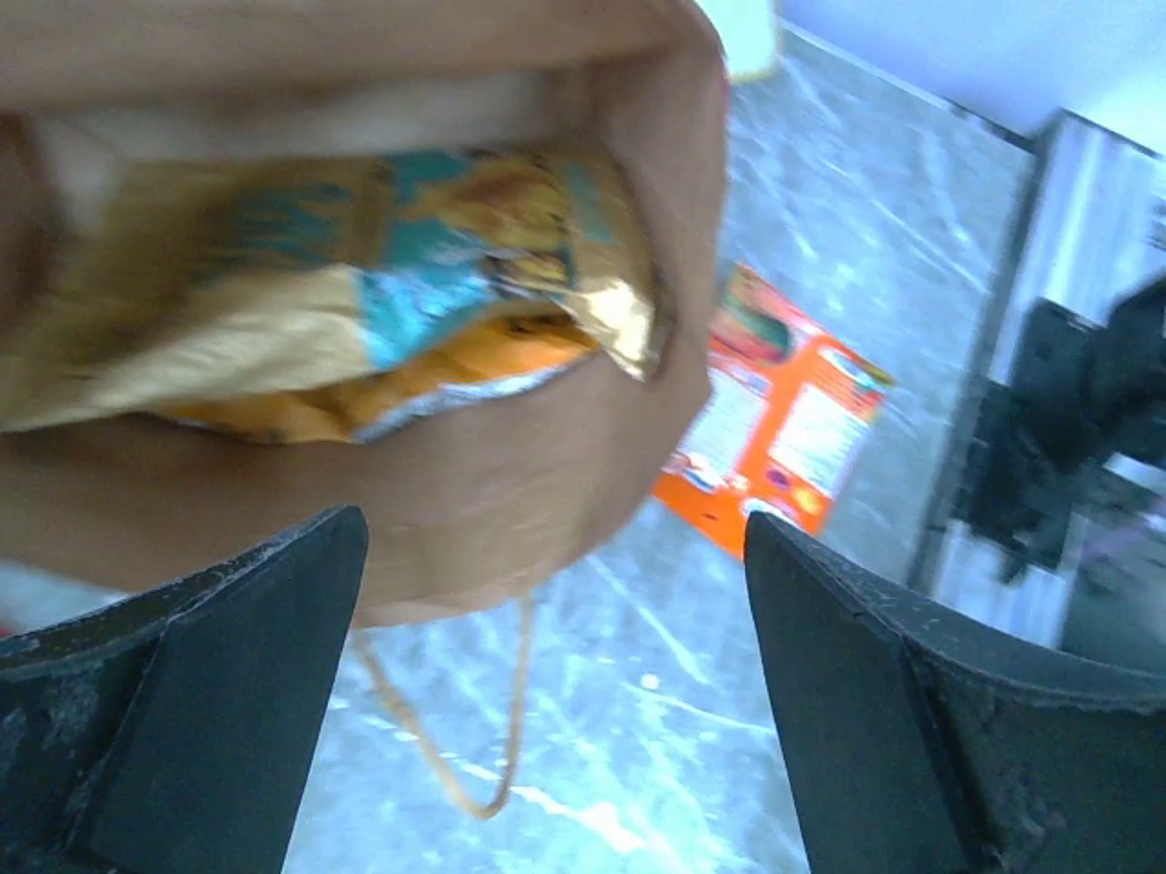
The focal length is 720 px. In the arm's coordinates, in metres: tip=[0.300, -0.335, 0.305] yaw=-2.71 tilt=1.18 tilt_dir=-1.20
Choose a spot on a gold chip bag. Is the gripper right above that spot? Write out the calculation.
Gold chip bag: at (228, 281)
Spot straight below the gripper: (527, 619)
Gap right in the image ≈ -0.135 m
Gap up in the image ≈ 0.126 m
Image right, in the arm's axes = (cos(yaw), sin(yaw)) = (cos(-2.71), sin(-2.71)) = (-0.908, -0.418)
Image up, in the arm's axes = (-sin(yaw), cos(yaw)) = (0.418, -0.908)
Move = gap right × image right + gap up × image up = -0.135 × (-0.908, -0.418) + 0.126 × (0.418, -0.908) = (0.175, -0.058) m
Target = tip + move = (0.300, -0.335) + (0.175, -0.058) = (0.475, -0.393) m
Distance to move = √(0.175² + (-0.058)²) = 0.184 m
Lined up (within 0.02 m)? 0.184 ≥ 0.02, so no
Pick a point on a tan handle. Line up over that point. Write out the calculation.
Tan handle: at (483, 811)
Spot straight below the gripper: (527, 619)
Gap right in the image ≈ -0.022 m
Gap up in the image ≈ -0.105 m
Image right, in the arm's axes = (cos(yaw), sin(yaw)) = (cos(-2.71), sin(-2.71)) = (-0.908, -0.418)
Image up, in the arm's axes = (-sin(yaw), cos(yaw)) = (0.418, -0.908)
Move = gap right × image right + gap up × image up = -0.022 × (-0.908, -0.418) + (-0.105) × (0.418, -0.908) = (-0.024, 0.105) m
Target = tip + move = (0.300, -0.335) + (-0.024, 0.105) = (0.276, -0.230) m
Distance to move = √((-0.024)² + 0.105²) = 0.108 m
Already lined up (within 0.02 m)? 0.108 ≥ 0.02, so no
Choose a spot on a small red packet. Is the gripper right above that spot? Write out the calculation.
Small red packet: at (775, 441)
Spot straight below the gripper: (527, 619)
Gap right in the image ≈ 0.153 m
Gap up in the image ≈ 0.111 m
Image right, in the arm's axes = (cos(yaw), sin(yaw)) = (cos(-2.71), sin(-2.71)) = (-0.908, -0.418)
Image up, in the arm's axes = (-sin(yaw), cos(yaw)) = (0.418, -0.908)
Move = gap right × image right + gap up × image up = 0.153 × (-0.908, -0.418) + 0.111 × (0.418, -0.908) = (-0.093, -0.165) m
Target = tip + move = (0.300, -0.335) + (-0.093, -0.165) = (0.207, -0.500) m
Distance to move = √((-0.093)² + (-0.165)²) = 0.189 m
Lined up (within 0.02 m)? 0.189 ≥ 0.02, so no
